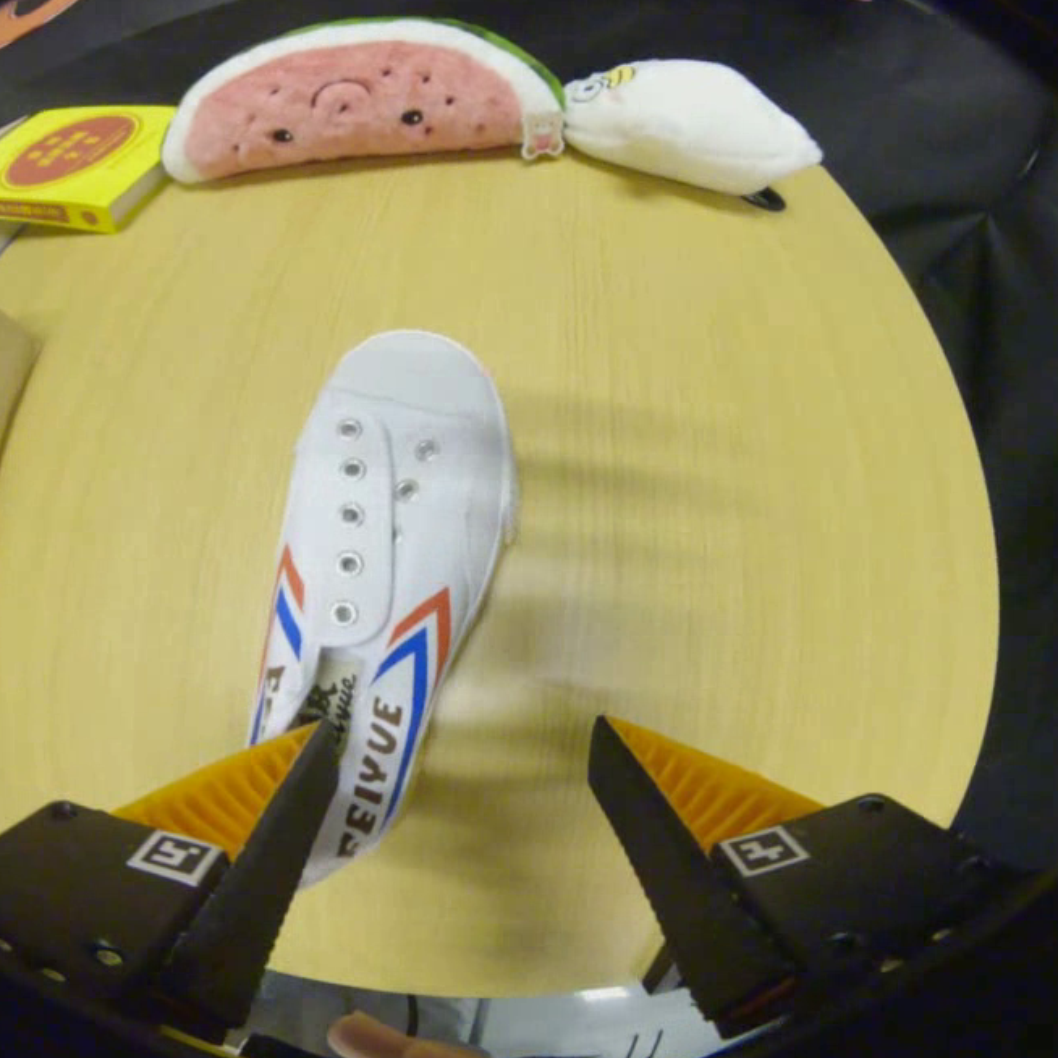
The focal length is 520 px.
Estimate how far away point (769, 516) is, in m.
0.215
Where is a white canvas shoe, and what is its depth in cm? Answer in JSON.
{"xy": [403, 455], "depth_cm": 17.1}
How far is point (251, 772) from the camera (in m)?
0.105
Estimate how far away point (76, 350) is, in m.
0.246
